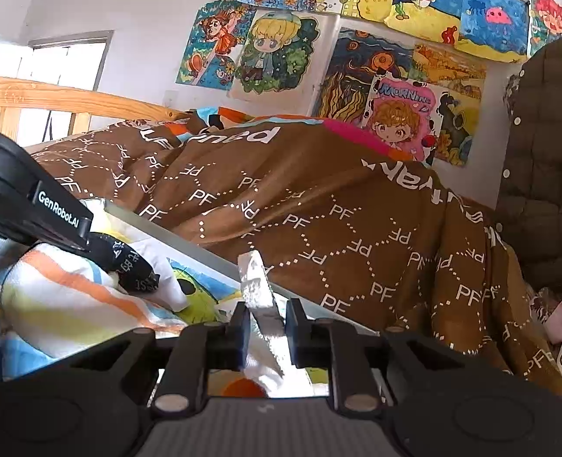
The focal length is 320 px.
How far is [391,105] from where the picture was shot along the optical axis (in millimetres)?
917

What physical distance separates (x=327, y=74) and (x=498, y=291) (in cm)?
83.5

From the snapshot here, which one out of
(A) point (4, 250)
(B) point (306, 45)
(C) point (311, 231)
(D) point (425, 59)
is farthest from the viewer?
(B) point (306, 45)

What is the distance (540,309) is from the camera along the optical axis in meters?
0.38

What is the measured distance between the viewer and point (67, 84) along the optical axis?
134.0cm

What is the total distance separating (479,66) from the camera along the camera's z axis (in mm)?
812

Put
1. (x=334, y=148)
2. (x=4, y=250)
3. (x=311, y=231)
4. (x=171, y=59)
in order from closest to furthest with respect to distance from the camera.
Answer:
(x=4, y=250), (x=311, y=231), (x=334, y=148), (x=171, y=59)

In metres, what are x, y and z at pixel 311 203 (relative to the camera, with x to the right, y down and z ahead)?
(0.046, -0.038, 0.480)

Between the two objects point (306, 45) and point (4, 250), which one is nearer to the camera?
point (4, 250)

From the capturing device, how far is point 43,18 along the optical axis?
1.32m

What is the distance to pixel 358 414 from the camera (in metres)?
0.05

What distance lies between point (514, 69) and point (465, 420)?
3.832 ft

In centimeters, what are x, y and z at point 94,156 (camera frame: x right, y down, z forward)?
(-28.8, -11.3, 43.4)

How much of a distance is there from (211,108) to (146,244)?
2.355 feet

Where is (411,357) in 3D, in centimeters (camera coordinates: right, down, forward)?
(3.3, 3.2, 7.2)

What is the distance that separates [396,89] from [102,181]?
0.88m

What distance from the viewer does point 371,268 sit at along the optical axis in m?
0.41

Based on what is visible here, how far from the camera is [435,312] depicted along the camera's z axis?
309 mm

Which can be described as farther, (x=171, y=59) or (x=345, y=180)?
(x=171, y=59)

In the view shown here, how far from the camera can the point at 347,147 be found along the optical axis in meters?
0.59

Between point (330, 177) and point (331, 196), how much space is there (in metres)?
0.04

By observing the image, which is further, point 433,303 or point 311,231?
point 311,231

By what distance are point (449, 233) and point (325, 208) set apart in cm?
19.4
